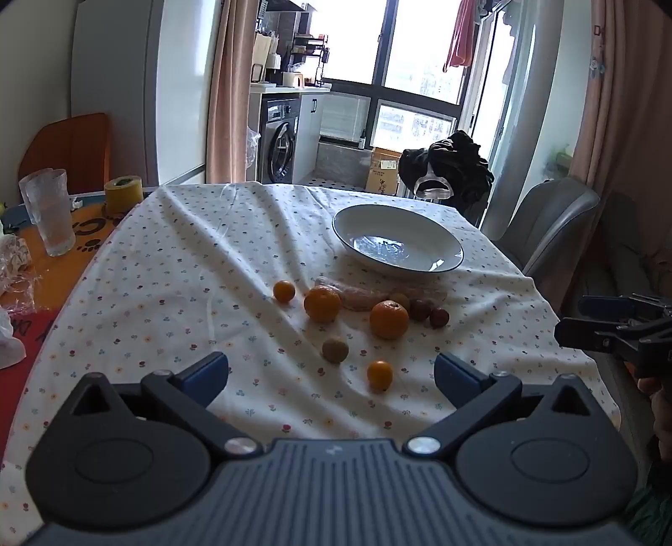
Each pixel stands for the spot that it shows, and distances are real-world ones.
Distance of pixel x=269, y=367 relative to pixel x=363, y=271? Roughly 8 in in a straight line.
By what amount is pixel x=439, y=156 deeper than pixel x=363, y=271? Something like 34 in.
Is the separation between pixel x=269, y=367 and the camera under 4.6 in? Yes or no? no
Could you check if pixel x=511, y=371 is closer to the camera than 9 in? Yes or no? no
distance from camera to pixel x=95, y=233? It's about 17 in away.
the depth at pixel x=157, y=333? It's about 11 in away.
